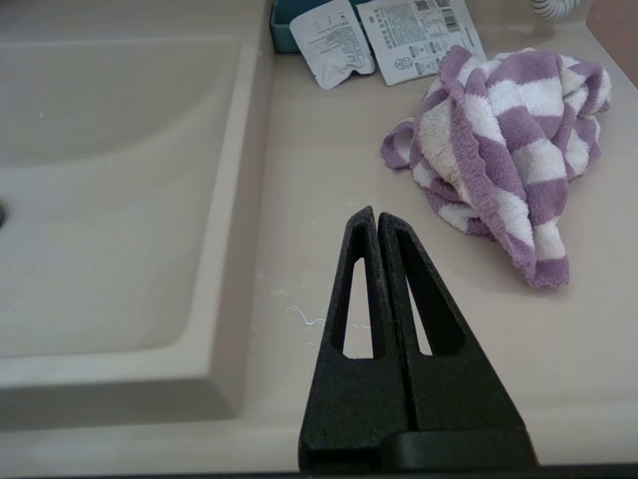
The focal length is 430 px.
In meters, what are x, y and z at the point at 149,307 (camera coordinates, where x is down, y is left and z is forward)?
(0.051, 0.125, 0.324)

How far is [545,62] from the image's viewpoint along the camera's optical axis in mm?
291

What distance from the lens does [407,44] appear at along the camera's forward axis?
0.41m

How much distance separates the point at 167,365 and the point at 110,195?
0.27m

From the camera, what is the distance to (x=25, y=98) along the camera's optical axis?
0.43 metres

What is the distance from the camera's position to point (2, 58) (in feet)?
1.36

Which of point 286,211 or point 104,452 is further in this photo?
point 286,211

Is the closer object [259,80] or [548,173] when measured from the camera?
[548,173]

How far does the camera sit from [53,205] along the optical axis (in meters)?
0.44

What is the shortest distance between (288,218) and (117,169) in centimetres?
21.8

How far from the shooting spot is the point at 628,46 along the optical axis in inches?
18.95

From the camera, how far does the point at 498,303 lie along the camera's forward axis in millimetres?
278

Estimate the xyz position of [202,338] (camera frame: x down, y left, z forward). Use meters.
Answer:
(0.051, 0.060, 0.224)

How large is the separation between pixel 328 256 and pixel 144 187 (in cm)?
20.6

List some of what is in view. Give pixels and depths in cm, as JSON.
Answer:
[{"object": "teal tray", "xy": [285, 30], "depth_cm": 43.8}, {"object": "desk", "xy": [621, 346], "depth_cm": 25.1}, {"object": "sink basin", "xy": [88, 219], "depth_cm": 41.4}, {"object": "towel", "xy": [501, 159], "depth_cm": 26.6}]

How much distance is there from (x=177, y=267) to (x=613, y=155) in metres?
0.38

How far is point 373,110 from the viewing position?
15.92 inches
